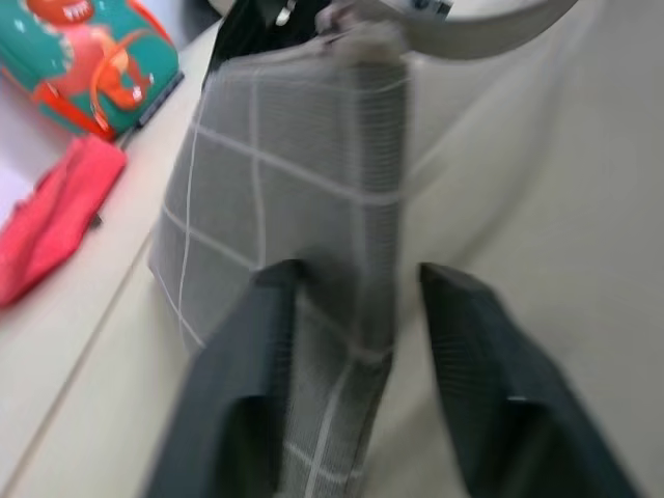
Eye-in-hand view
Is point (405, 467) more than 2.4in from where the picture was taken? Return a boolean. True
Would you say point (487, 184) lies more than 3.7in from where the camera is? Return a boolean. True
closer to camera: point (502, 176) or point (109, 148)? point (502, 176)
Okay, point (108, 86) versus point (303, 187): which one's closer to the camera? point (303, 187)
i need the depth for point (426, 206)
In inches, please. 6.3
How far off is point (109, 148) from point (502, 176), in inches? 19.3
